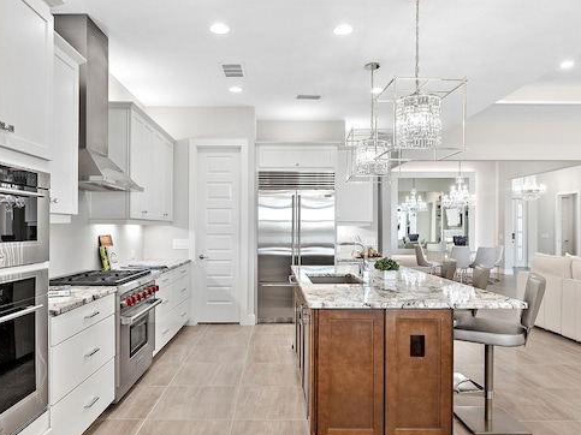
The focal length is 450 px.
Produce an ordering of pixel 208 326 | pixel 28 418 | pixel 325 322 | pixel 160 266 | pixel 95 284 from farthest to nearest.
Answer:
1. pixel 208 326
2. pixel 160 266
3. pixel 95 284
4. pixel 325 322
5. pixel 28 418

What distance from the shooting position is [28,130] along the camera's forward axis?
82.2 inches

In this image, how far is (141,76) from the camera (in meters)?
4.77

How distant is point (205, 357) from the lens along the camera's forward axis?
14.3 feet

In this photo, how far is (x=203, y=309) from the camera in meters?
5.85

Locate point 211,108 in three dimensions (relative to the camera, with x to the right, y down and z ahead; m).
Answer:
(-1.05, -1.43, 5.97)

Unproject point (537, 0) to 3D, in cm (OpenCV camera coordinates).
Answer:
(171, -150, 324)

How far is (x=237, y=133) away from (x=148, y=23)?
250 cm

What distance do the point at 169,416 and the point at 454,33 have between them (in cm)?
365

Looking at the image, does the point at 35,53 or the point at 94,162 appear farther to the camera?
the point at 94,162

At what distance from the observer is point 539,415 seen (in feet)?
10.2

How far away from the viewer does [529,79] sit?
16.0 ft

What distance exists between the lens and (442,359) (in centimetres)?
250

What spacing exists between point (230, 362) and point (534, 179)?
10723 millimetres

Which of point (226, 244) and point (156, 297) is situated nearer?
point (156, 297)

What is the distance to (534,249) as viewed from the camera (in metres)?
12.8

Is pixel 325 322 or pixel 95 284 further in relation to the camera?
pixel 95 284

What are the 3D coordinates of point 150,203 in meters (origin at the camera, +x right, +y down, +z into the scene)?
(-1.48, -0.14, 4.74)

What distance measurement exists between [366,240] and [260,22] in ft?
14.1

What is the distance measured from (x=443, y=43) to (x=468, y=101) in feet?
6.63

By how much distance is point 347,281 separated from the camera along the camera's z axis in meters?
3.78

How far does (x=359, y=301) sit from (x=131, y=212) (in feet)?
8.19

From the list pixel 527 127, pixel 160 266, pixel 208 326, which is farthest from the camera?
pixel 527 127
